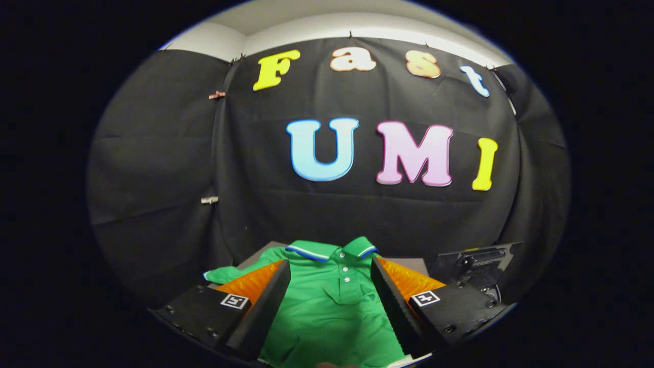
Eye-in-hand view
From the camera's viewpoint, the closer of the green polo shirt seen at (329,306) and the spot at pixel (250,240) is the green polo shirt seen at (329,306).
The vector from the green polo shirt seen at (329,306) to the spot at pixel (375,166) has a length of 658 millimeters.
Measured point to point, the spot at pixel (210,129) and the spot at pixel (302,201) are 855 millimeters apart.
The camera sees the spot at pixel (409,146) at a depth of 676 millimeters.
